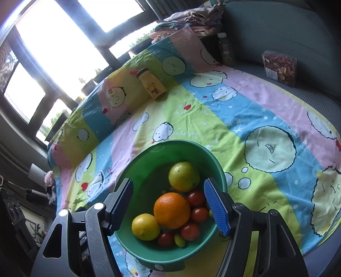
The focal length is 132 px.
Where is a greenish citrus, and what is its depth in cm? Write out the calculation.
Location: (184, 176)
Edges: (173, 165), (193, 188)
Apparent span = sqrt((193 - 173)^2 + (188 - 165)^2) = 30 px
True span: about 5.2 cm
Distance from the camera = focal length * true span / apparent span = 132 * 5.2 / 30 = 22.9 cm
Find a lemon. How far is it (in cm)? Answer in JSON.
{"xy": [145, 226], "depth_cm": 18.2}
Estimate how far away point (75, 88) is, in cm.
101.3
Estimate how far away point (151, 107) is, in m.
0.49
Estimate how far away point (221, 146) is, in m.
0.26
